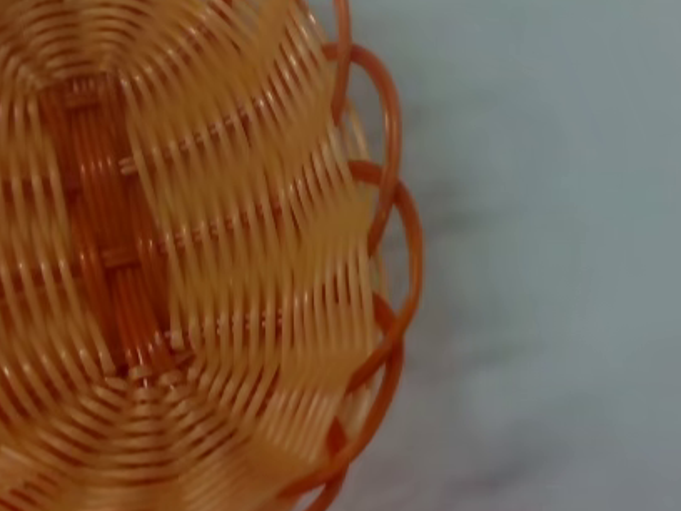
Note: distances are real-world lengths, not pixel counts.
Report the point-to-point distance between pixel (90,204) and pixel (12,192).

1.7 cm

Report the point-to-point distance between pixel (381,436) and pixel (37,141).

10.2 cm

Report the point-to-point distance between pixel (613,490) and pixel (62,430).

11.3 cm

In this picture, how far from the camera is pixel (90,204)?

22.6 cm

